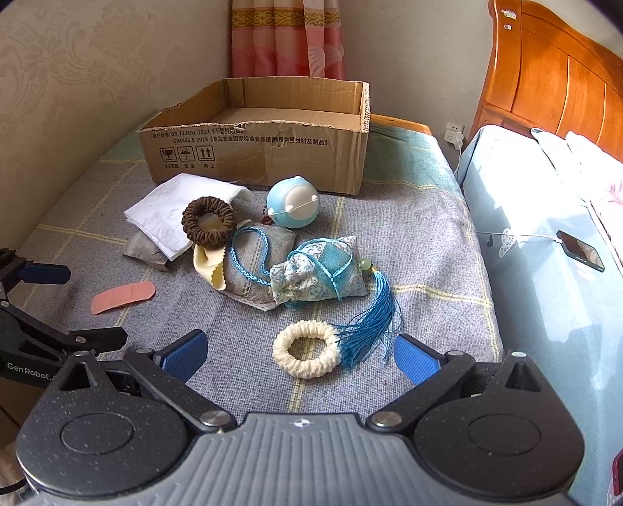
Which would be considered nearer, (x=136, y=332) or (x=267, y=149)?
(x=136, y=332)

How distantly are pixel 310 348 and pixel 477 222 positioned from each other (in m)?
0.90

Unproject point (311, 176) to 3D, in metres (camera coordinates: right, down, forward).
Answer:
(0.010, -0.091, 0.284)

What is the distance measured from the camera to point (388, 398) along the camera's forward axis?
0.537 ft

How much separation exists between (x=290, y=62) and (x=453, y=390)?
36.74 inches

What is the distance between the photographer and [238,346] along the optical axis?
0.19 meters

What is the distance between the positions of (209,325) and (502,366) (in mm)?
184

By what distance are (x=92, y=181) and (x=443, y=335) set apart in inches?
18.86

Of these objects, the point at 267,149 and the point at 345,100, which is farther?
the point at 345,100

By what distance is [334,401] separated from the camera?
165mm

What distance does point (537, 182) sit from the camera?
0.60 m

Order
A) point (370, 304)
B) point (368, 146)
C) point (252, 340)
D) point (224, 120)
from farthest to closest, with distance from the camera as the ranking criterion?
point (224, 120)
point (368, 146)
point (370, 304)
point (252, 340)

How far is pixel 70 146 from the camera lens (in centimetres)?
32.8

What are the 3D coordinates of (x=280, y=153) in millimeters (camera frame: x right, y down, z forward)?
(-20, -111, 267)

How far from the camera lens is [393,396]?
6.49 inches

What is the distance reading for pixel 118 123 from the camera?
42.0cm

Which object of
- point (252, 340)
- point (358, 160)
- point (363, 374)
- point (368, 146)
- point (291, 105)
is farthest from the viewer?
point (291, 105)

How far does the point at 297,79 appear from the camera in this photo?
411 millimetres

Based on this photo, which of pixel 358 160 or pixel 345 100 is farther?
pixel 345 100

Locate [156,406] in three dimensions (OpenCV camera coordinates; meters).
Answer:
(-0.034, 0.033, 0.056)

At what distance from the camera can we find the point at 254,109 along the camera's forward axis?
45.0 cm

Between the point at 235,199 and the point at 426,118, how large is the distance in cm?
118.8

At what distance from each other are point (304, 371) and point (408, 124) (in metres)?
0.47
